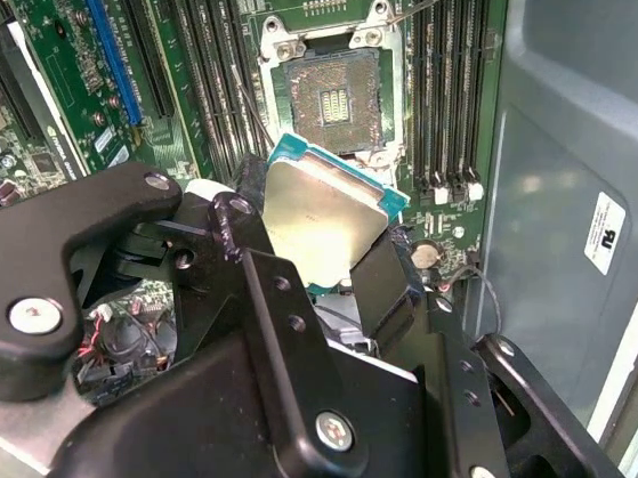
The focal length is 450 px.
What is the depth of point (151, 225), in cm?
10.4
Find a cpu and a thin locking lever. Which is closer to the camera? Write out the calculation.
Cpu: at (322, 203), depth ≈ 14.1 cm
Thin locking lever: at (417, 9), depth ≈ 22.1 cm
Comparison: 14.1 < 22.1
Closer to the camera: cpu
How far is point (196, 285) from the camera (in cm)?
10.9
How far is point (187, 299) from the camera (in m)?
0.109
